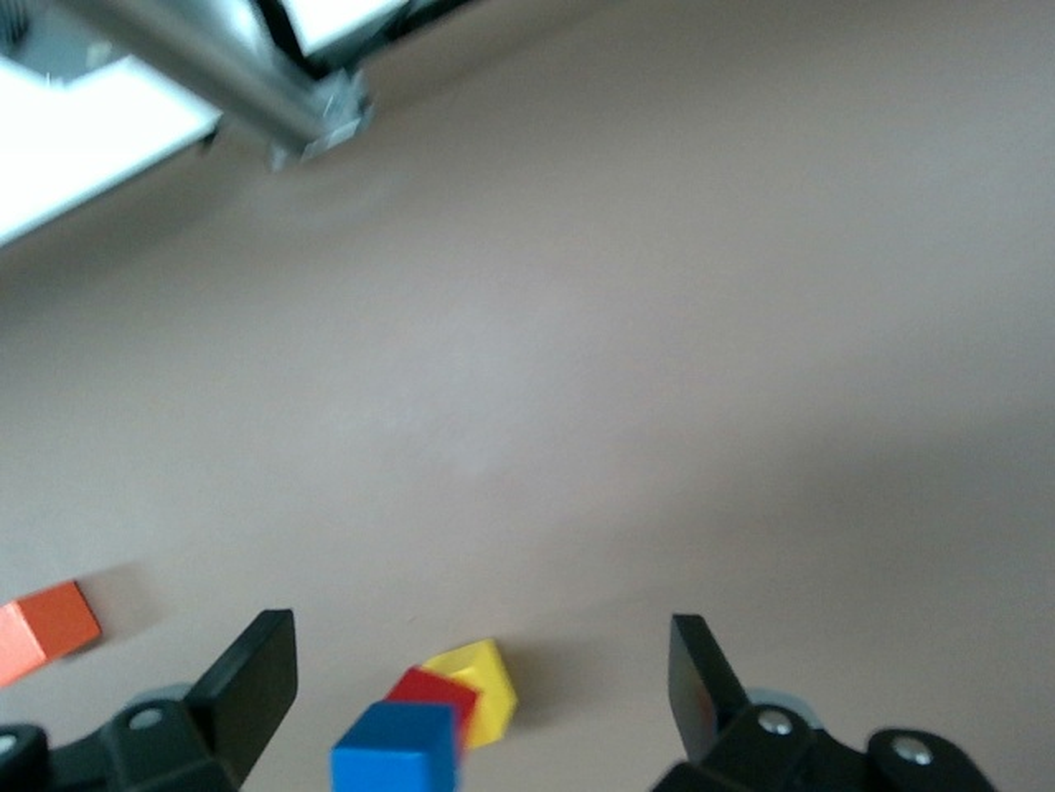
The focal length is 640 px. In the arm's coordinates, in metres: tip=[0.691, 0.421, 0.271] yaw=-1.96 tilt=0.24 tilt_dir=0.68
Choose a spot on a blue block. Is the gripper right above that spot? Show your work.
Blue block: pixel (398, 749)
Going straight down, the gripper lands at: (596, 486)
Offset right in the image ~ -0.082 m
Offset up in the image ~ -0.109 m
Image right, in the arm's axes = (cos(yaw), sin(yaw)) = (cos(-1.96), sin(-1.96)) = (-0.379, -0.925)
Image up, in the arm's axes = (-sin(yaw), cos(yaw)) = (0.925, -0.379)
Move = offset right * image right + offset up * image up = -0.082 * (-0.379, -0.925) + (-0.109) * (0.925, -0.379) = (-0.070, 0.117) m
Goal = tip + move = (0.691, 0.421) + (-0.070, 0.117) = (0.621, 0.538) m
Distance to move = sqrt((-0.070)**2 + 0.117**2) = 0.136 m
Lined up (within 0.02 m)? 0.136 >= 0.02, so no
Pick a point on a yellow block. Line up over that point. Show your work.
Yellow block: pixel (478, 667)
Going straight down, the gripper lands at: (596, 486)
Offset right in the image ~ -0.075 m
Offset up in the image ~ -0.116 m
Image right, in the arm's axes = (cos(yaw), sin(yaw)) = (cos(-1.96), sin(-1.96)) = (-0.379, -0.925)
Image up, in the arm's axes = (-sin(yaw), cos(yaw)) = (0.925, -0.379)
Move = offset right * image right + offset up * image up = -0.075 * (-0.379, -0.925) + (-0.116) * (0.925, -0.379) = (-0.079, 0.113) m
Goal = tip + move = (0.691, 0.421) + (-0.079, 0.113) = (0.612, 0.534) m
Distance to move = sqrt((-0.079)**2 + 0.113**2) = 0.138 m
Lined up already (within 0.02 m)? 0.138 >= 0.02, so no
